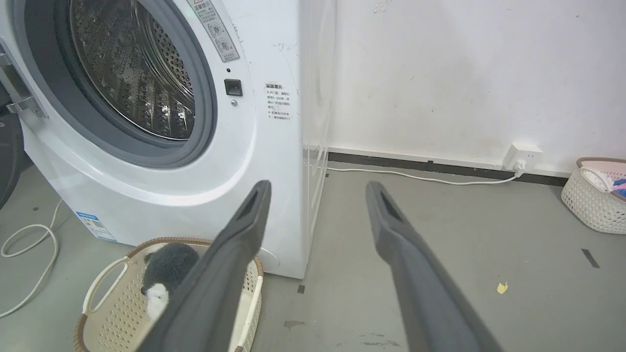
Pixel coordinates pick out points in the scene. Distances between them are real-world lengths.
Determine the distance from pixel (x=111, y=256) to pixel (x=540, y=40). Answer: 134.3 cm
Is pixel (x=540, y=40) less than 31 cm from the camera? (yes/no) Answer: no
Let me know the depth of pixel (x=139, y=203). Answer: 50.5 cm
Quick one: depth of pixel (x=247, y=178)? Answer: 39.5 cm
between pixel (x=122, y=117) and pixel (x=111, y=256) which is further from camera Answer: pixel (x=111, y=256)
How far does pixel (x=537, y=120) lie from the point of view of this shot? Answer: 76.1 cm
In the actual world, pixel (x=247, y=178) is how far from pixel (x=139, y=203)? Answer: 29.1 cm
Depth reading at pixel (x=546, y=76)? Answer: 68.5 cm
